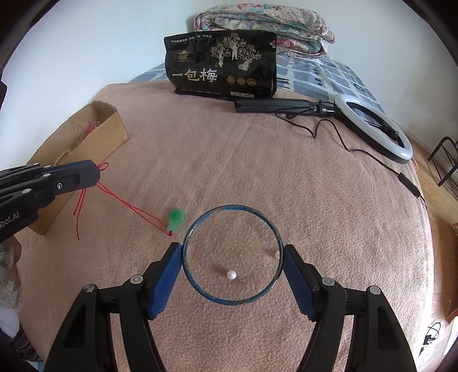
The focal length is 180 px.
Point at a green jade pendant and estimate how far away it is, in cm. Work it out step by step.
Pixel: (176, 219)
Edges: (171, 231), (180, 208)
Span in the image = √((180 − 171)² + (231 − 208)²) = 25 px
Actual span ≈ 2.8 cm
Depth = focal length × actual span ÷ span in the image = 180 × 2.8 ÷ 25 = 20.2 cm
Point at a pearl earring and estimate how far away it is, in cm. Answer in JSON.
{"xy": [232, 275], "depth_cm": 15.4}
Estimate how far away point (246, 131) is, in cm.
27.0
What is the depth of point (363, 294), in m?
0.061
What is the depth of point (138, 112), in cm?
31.7
